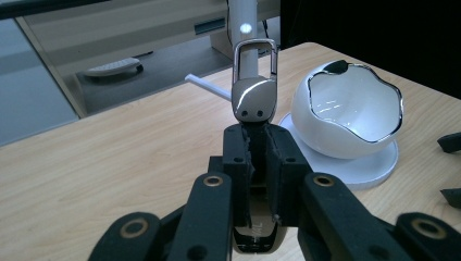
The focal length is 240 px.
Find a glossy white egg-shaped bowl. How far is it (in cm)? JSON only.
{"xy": [350, 117], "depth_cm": 34.9}
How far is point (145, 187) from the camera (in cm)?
32.1
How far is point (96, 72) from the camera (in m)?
1.702
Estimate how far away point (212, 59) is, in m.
1.907
